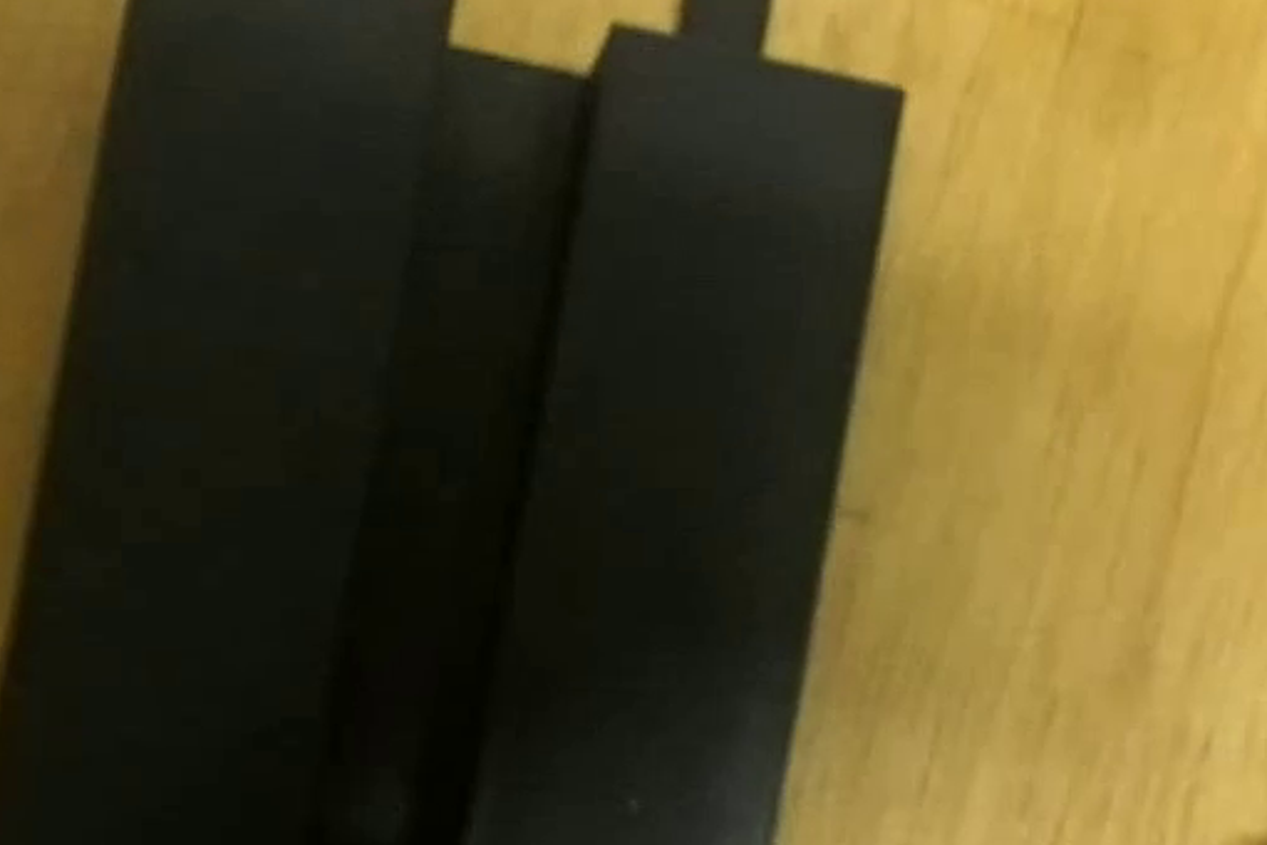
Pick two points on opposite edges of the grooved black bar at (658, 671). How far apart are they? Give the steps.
True size ≈ 2.6 cm
Edges: (498, 643), (796, 696)
Size in the image = √((796 − 498)² + (696 − 643)²) = 303 px
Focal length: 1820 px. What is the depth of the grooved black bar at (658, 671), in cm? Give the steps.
Depth = focal length × true size / size in the image = 1820 × 2.6 / 303 = 15.6 cm
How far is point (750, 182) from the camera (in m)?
0.15
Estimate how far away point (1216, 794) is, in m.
0.17
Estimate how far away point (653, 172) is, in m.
0.15
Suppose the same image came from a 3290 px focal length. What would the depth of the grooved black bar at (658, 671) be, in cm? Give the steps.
Depth = focal length × true size / size in the image = 3290 × 2.6 / 303 = 28.2 cm
